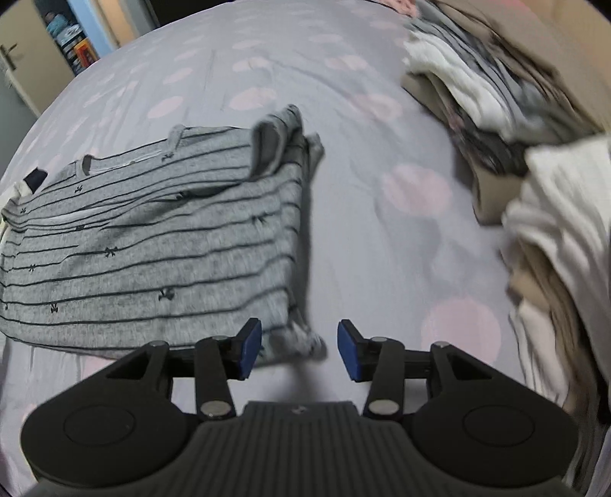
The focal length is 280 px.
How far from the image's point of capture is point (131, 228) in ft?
0.937

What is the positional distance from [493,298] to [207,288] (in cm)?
24.1

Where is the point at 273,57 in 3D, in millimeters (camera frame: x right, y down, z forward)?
(-48, -382, 439)

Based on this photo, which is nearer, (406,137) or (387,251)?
(387,251)

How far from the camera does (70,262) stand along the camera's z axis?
27.8 centimetres

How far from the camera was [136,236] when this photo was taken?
0.279m

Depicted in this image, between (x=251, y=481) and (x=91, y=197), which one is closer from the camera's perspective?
(x=251, y=481)

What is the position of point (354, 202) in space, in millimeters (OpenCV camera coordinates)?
(51, -55, 262)

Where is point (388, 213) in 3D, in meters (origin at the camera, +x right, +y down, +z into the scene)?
(0.080, -0.044, 0.250)

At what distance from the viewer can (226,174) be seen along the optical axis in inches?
11.33

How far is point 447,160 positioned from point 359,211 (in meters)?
0.120

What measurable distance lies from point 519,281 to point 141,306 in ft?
1.080

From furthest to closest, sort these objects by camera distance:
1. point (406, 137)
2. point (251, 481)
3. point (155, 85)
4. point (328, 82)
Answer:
point (155, 85) > point (328, 82) > point (406, 137) > point (251, 481)

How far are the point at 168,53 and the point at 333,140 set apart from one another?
2.292 feet

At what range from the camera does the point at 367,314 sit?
21.6 cm

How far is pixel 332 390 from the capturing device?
196 mm

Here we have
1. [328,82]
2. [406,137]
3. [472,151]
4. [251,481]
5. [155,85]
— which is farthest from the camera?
[155,85]

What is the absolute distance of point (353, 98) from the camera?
1.098 ft

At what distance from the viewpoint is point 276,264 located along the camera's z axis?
0.753 ft

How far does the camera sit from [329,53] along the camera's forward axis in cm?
41.3

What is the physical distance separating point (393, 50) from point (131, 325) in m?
0.568

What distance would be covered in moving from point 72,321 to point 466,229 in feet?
1.371

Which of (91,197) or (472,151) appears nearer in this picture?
(472,151)
